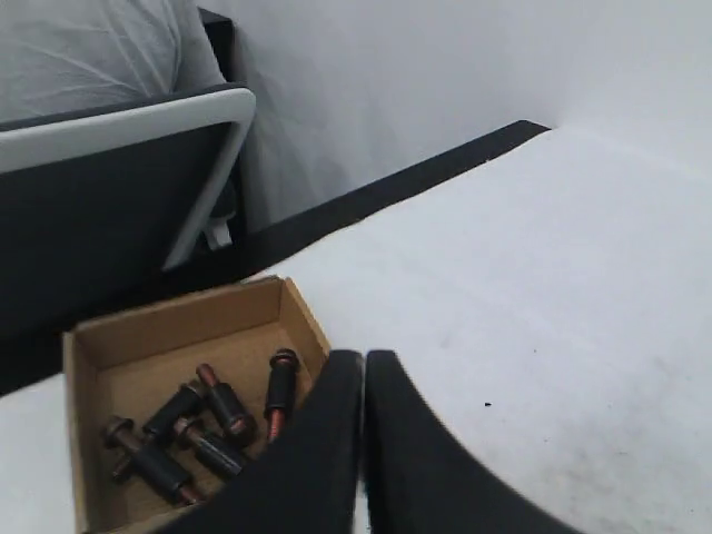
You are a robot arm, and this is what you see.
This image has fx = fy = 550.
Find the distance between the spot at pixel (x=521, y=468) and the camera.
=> 0.337 m.
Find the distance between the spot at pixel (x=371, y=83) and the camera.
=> 1.018 m.
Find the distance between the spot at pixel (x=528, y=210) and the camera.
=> 0.590 m.
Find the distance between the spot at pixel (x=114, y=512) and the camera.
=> 0.308 m.
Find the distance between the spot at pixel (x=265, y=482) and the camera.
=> 0.068 m.
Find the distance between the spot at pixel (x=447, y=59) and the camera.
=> 0.868 m.
